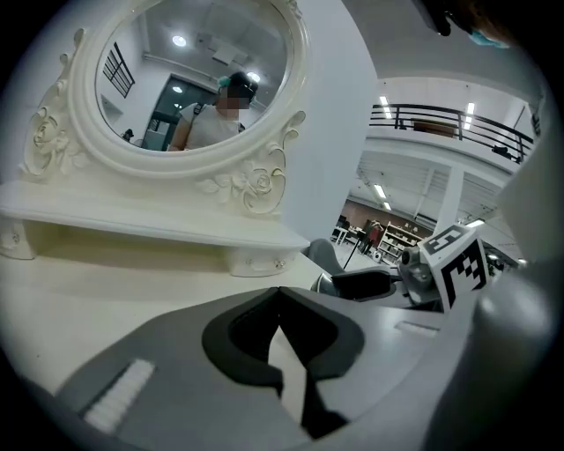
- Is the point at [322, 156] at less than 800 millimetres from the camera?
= Yes.
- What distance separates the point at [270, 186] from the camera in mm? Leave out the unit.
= 323
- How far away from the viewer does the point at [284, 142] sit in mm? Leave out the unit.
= 314
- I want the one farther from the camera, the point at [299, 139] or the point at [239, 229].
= point at [299, 139]
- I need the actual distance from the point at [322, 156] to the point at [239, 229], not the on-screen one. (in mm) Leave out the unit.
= 428
